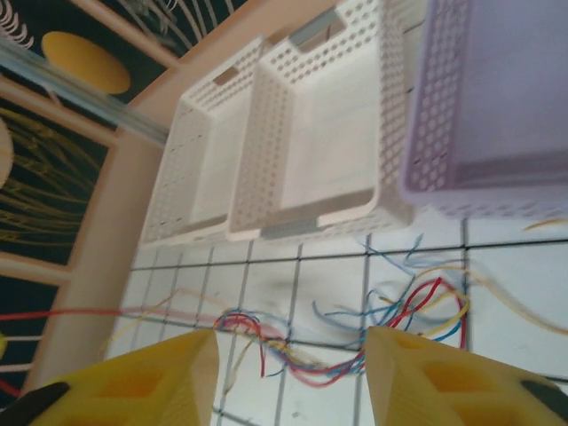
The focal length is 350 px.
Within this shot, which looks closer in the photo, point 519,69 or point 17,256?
point 519,69

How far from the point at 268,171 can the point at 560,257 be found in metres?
0.343

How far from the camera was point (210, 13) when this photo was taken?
23.65 inches

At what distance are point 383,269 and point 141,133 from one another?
80.0 centimetres

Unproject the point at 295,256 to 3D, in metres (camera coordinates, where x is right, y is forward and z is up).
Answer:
(0.015, 0.453, -0.052)

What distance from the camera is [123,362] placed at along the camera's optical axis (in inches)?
2.82

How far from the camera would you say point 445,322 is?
0.302 meters

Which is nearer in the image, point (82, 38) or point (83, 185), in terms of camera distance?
point (82, 38)

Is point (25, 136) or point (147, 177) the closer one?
point (25, 136)

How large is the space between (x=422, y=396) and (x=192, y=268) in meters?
0.589

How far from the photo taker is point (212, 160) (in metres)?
0.696

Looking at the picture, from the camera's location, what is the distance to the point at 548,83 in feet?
1.007

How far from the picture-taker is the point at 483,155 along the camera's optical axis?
12.81 inches

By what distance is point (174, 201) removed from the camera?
2.182 feet

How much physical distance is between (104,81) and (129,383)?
0.901m

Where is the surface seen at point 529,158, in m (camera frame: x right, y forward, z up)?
(0.211, 0.298, 0.050)

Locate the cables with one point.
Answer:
[343, 366]

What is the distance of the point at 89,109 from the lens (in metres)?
0.846
